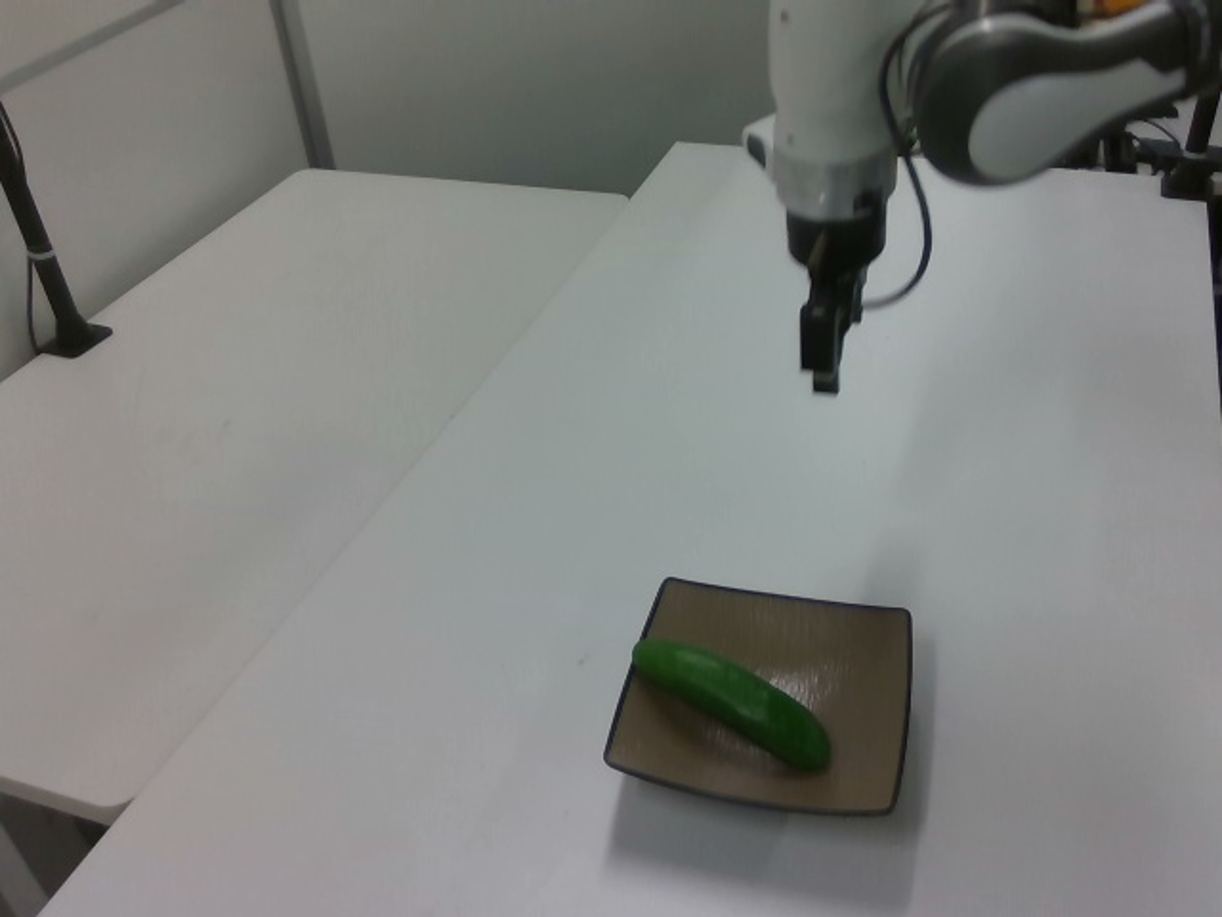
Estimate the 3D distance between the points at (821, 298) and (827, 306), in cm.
1.3
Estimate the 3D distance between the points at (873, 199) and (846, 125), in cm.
6.1
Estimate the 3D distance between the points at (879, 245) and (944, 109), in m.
0.182
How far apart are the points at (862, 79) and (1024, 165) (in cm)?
12.2
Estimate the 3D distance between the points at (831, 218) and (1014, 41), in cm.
21.5
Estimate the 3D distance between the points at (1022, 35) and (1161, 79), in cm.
9.1
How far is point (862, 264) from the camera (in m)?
0.883
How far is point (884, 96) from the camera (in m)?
0.791
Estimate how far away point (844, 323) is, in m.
0.917
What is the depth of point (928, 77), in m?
0.721
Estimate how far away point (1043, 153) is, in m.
0.716
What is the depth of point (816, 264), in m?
0.886
